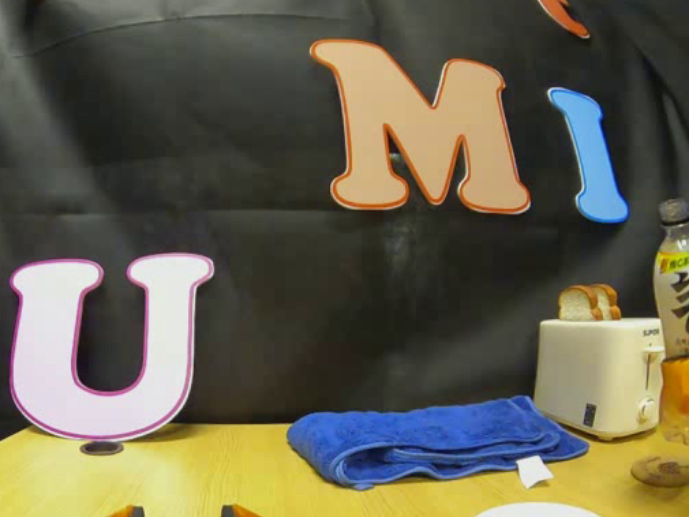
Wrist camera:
From where this photo was taken, how far away is the surface at (34, 483) in m? Roughly is fine.
Measured from the camera, the surface at (34, 483) is 0.27 metres away.

From where this photo was taken, how far away is the folded blue towel @ (426, 439) in m? Roughly is fine.
Measured from the camera, the folded blue towel @ (426, 439) is 0.44 metres away.

From where this photo was taken, how far away is the surface at (464, 57) in m? Roughly is fine.
Measured from the camera, the surface at (464, 57) is 0.69 metres away.

From where this photo was taken, how far away is the surface at (23, 23) in m? Roughly is fine.
Measured from the camera, the surface at (23, 23) is 0.54 metres away.

From where this photo was taken, how far away is the surface at (202, 456) in m? Roughly is fine.
Measured from the camera, the surface at (202, 456) is 0.42 metres away.

From where this photo was taken, how far away is the surface at (115, 292) in m? Roughly is fine.
Measured from the camera, the surface at (115, 292) is 0.55 metres away.

How far into the scene is the surface at (104, 158), counting from the camera in m? Roughly is fine.
Measured from the camera, the surface at (104, 158) is 0.57 metres away.

Please tell me the depth of the surface at (453, 322) as seen from the camera. Give it in m. Roughly is fine.
The surface at (453, 322) has a depth from the camera of 0.66 metres.

